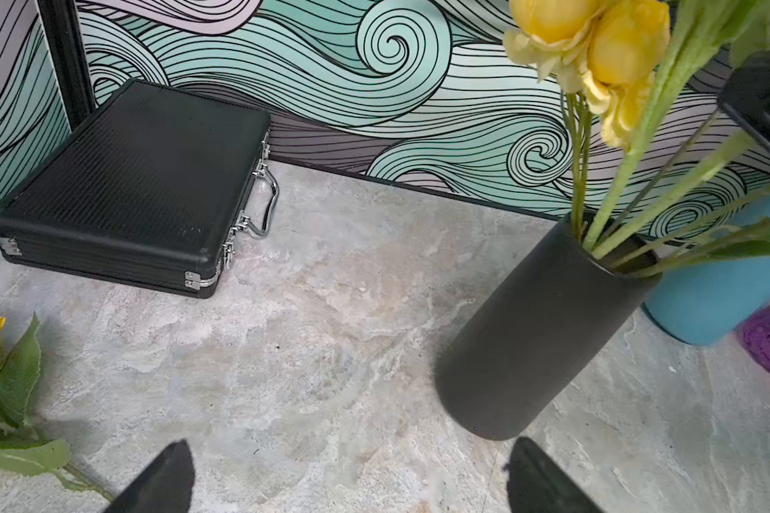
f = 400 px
| Up or down in image to aim the jaws at the leaf @ (28,459) | Down |
| the vase @ (559,306) left or right of hand | Right |
| fingertips → the black case @ (127,210) | 0.39 metres |
| the leaf @ (28,459) depth along approach from the gripper tips | 0.12 metres |
| the vase @ (559,306) forward distance from tips along the gripper's pointing direction | 0.17 metres |
